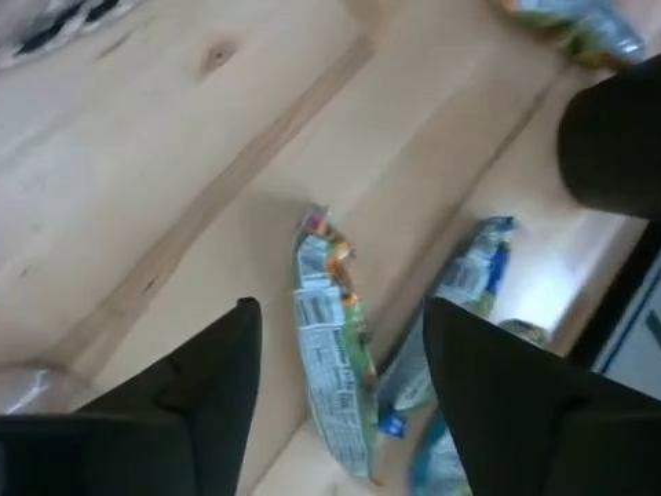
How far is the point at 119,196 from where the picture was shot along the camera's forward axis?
0.175 meters

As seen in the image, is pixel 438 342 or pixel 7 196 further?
pixel 7 196

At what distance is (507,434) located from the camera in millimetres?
73

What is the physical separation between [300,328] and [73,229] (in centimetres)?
10.0

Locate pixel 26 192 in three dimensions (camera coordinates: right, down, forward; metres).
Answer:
(-0.113, -0.021, 0.160)

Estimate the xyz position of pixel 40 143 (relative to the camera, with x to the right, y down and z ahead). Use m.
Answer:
(-0.108, -0.039, 0.161)

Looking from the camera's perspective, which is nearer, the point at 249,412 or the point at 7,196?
the point at 249,412

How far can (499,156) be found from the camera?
0.268 meters

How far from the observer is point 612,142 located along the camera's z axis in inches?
10.00

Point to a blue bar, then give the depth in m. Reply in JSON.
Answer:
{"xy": [467, 281], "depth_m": 0.233}

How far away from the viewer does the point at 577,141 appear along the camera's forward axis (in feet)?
0.903

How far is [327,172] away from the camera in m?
0.217

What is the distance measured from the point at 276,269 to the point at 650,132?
0.201 m

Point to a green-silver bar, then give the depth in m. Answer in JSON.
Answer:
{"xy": [327, 346], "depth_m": 0.194}

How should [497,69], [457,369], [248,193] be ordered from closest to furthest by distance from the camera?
1. [457,369]
2. [248,193]
3. [497,69]

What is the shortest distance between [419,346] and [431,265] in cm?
4.7

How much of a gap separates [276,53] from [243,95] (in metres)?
0.026

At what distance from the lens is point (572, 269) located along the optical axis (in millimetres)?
303

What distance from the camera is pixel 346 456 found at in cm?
20.2
